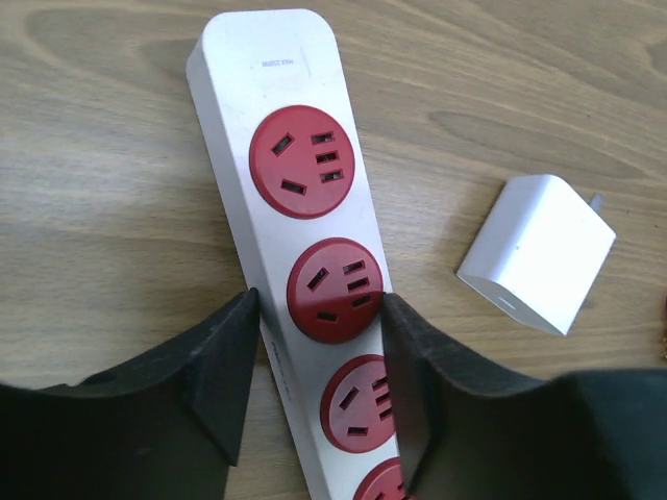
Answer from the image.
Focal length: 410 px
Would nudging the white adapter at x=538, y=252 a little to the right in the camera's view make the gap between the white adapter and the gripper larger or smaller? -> Larger
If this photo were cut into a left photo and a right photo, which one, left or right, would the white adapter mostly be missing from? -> Left
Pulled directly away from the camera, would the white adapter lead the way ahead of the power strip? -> Yes
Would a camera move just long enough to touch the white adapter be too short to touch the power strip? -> No
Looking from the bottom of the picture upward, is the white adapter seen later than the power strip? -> No
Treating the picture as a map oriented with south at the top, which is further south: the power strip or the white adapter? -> The power strip
